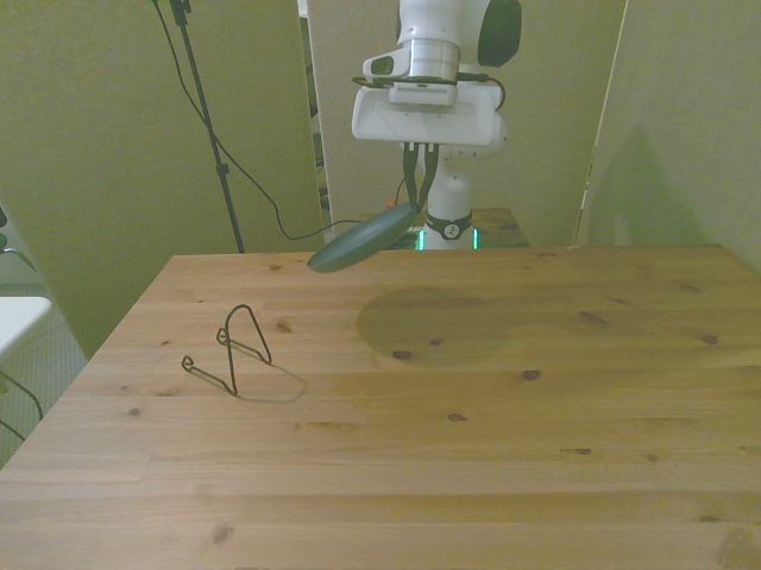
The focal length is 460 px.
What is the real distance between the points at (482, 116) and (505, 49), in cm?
13.1
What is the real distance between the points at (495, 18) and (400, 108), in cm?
18.7
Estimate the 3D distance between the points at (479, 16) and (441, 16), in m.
0.095
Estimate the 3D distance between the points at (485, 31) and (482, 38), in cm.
1.0
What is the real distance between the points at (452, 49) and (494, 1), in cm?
12.3
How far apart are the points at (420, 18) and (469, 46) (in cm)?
11.2
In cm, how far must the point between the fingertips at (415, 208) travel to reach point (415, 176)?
4.7
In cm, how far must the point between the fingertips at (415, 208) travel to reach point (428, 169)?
6.0
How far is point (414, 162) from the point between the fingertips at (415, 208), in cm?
6.7
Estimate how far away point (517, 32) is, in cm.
66.1
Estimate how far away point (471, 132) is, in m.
0.629
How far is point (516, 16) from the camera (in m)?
0.651
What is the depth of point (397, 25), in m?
0.665
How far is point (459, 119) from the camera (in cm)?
62.9
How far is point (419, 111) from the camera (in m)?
0.634
